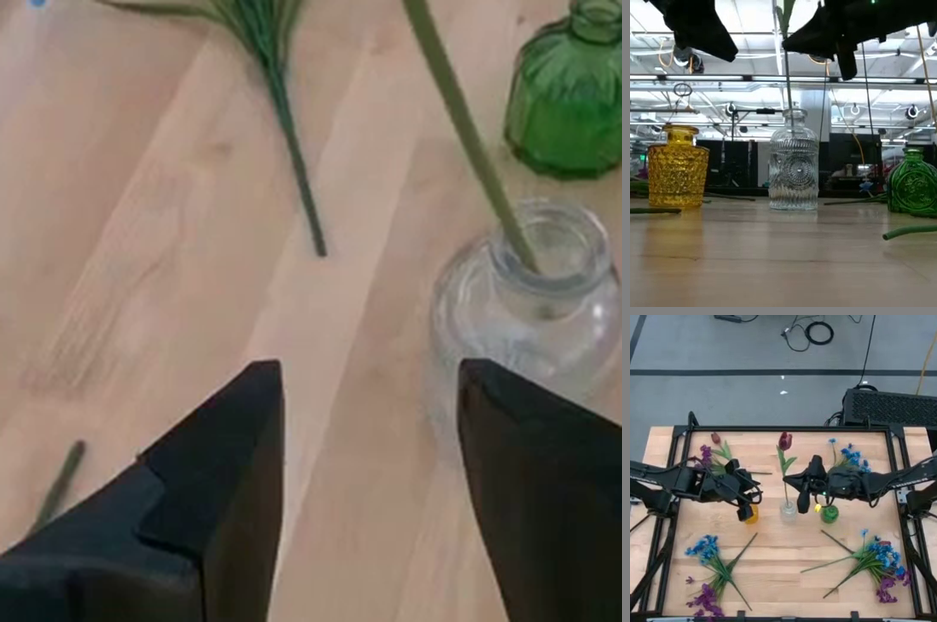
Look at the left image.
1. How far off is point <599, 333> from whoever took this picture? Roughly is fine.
Point <599, 333> lies at roughly 23 centimeters from the camera.
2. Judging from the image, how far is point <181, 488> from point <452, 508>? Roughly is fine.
The distance separating point <181, 488> and point <452, 508> is roughly 26 centimeters.
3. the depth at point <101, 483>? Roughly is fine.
The estimated depth of point <101, 483> from the camera is 33 centimeters.
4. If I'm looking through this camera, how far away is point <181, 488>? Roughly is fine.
Point <181, 488> has a depth from the camera of 7 centimeters.
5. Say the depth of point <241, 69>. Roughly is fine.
The depth of point <241, 69> is 43 centimeters.
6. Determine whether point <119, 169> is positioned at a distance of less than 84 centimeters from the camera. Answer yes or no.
yes
